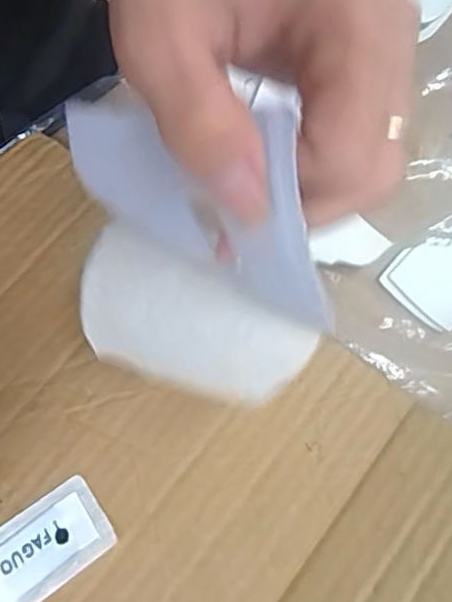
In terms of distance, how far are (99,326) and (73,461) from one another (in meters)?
0.059

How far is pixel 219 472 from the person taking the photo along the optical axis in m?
0.259

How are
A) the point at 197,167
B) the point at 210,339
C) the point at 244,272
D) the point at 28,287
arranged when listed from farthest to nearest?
the point at 28,287 → the point at 210,339 → the point at 244,272 → the point at 197,167

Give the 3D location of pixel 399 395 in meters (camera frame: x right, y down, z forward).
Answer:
(0.072, 0.039, 0.273)

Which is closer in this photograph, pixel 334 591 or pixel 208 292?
pixel 208 292

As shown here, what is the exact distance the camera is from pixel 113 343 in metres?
0.242

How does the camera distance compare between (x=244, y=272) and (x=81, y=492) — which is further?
(x=81, y=492)

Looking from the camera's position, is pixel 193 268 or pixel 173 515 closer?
pixel 193 268

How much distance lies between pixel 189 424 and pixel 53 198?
0.125 metres

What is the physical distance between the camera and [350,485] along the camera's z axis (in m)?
0.259

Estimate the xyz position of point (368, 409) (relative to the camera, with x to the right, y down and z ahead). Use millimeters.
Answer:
(58, 44, 271)

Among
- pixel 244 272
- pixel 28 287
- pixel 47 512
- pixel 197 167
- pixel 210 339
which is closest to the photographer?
pixel 197 167

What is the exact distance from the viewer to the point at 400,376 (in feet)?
0.910

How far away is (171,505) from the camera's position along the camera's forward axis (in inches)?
10.00

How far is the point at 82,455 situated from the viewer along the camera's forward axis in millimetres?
258

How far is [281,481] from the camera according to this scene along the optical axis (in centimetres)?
25.9

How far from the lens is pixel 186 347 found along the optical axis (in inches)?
8.90

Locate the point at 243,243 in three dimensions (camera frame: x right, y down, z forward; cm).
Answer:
(0.5, -1.7, 18.5)

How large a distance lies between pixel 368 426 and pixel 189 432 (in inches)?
2.87

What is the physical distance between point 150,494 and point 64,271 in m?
0.104

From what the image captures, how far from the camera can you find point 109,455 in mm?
259

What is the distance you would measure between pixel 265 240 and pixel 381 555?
0.455ft

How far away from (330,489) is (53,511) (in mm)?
109
